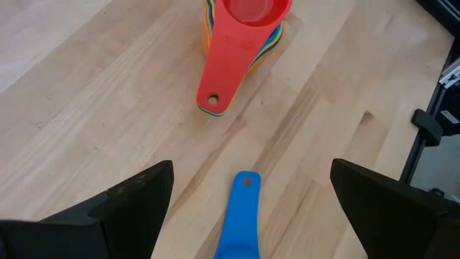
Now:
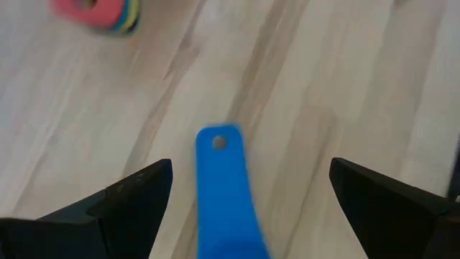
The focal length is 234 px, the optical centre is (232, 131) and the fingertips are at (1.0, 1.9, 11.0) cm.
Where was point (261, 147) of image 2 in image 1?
[267, 190]
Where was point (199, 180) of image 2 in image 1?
[230, 201]
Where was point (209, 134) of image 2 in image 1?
[243, 175]
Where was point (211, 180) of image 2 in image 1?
[237, 203]
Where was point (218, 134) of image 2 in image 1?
[247, 176]
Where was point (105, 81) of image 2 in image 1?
[190, 129]
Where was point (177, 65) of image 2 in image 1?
[232, 129]
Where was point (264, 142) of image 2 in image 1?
[269, 188]
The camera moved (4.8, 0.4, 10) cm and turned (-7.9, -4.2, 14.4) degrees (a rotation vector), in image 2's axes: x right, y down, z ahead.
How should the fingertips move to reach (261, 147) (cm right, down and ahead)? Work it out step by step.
Match in image 1: (267, 190)
Lens distortion: small
Corrected for the turn = (267, 190) rotated by (7.9, 4.2, -14.4) degrees = (293, 145)
Disparity in x = 293 - 261 = 32 px
Pixels from centre = 293 - 232 = 61 px
Depth = (focal length * move right - pixels from centre * move ahead) / disparity = (234 * 4.8 - 61 * 10) / 32 = (1123.2 - 610) / 32 = 513.2 / 32 = 16.0 cm
Right of the camera = (x - centre x) * depth / focal length = (261 - 232) * 16.0 / 234 = 2.0 cm
Down from the camera = (y - centre y) * depth / focal length = (147 - 131) * 16.0 / 234 = 1.1 cm
From the fingertips = (right, down, depth) - fingertips = (2.0, 1.1, 16.0) - (1.0, 1.9, 11.0) = (1.0, -0.8, 5.0) cm
Between the fingers? no
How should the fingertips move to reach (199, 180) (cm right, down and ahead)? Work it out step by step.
Match in image 1: (230, 201)
Lens distortion: small
Corrected for the turn = (230, 201) rotated by (7.9, 4.2, -14.4) degrees = (260, 164)
Disparity in x = 260 - 199 = 61 px
Pixels from centre = 260 - 232 = 28 px
Depth = (focal length * move right - pixels from centre * move ahead) / disparity = (234 * 4.8 - 28 * 10) / 61 = (1123.2 - 280) / 61 = 843.2 / 61 = 13.8 cm
Right of the camera = (x - centre x) * depth / focal length = (199 - 232) * 13.8 / 234 = -1.9 cm
Down from the camera = (y - centre y) * depth / focal length = (180 - 131) * 13.8 / 234 = 2.9 cm
From the fingertips = (right, down, depth) - fingertips = (-1.9, 2.9, 13.8) - (1.0, 1.9, 11.0) = (-2.9, 1.0, 2.8) cm
Between the fingers? no
